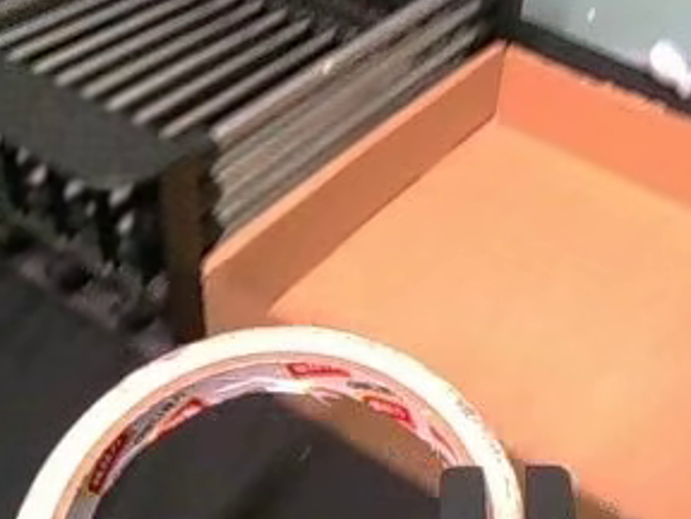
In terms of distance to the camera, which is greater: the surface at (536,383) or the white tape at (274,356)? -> The surface at (536,383).
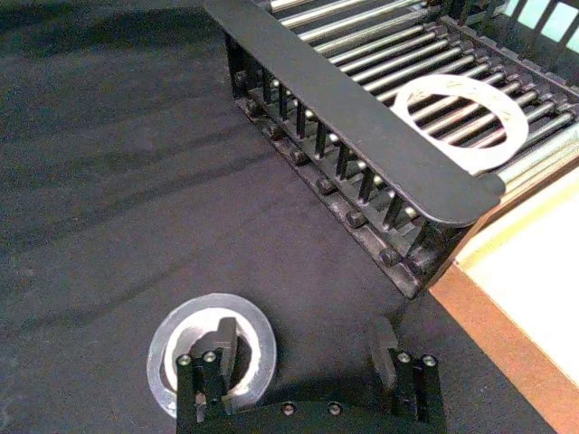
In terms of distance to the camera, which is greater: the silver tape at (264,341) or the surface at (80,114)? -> The surface at (80,114).
